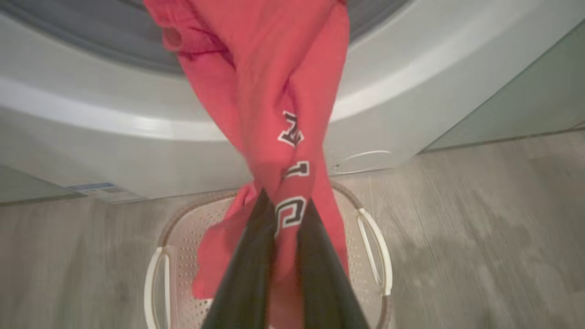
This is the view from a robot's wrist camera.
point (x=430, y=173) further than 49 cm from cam Yep.
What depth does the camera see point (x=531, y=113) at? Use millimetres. Around 454 mm.
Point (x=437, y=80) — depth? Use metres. Around 0.245 m.
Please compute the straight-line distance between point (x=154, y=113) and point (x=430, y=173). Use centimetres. Around 66.9 cm.
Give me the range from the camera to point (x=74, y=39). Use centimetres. Around 16.3 cm.
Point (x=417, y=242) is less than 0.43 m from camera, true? Nope.
